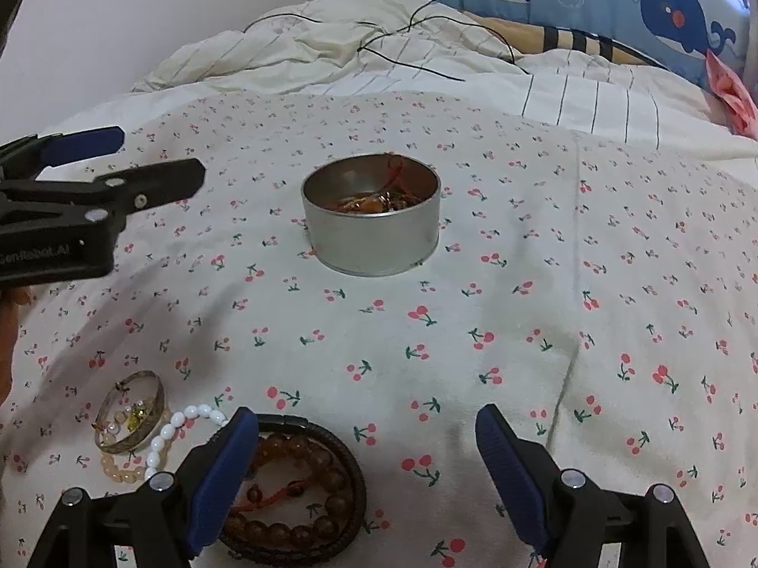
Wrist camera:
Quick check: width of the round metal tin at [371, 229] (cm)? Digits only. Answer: 9.1
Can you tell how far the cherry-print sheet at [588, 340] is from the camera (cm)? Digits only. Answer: 15.5
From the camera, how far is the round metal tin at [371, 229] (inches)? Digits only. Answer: 8.1
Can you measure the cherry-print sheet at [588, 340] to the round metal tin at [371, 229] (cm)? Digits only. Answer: 14.2
